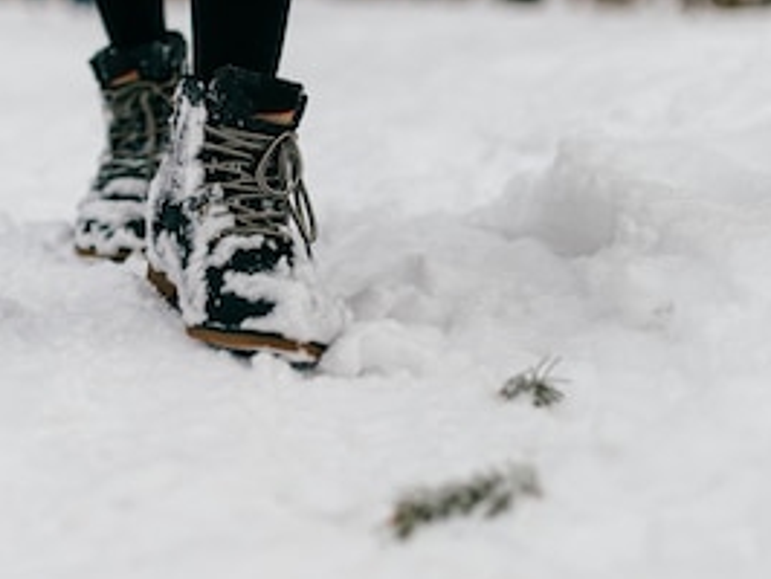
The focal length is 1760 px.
Input: Measure longest side of the small twig in snow at 465,499. Use cm. No need to be exact.
Output: That's around 10 cm.
Input: please estimate depth for the boot sole at 242,337
Use cm. No need to be exact.
Output: Depth: 146 cm.
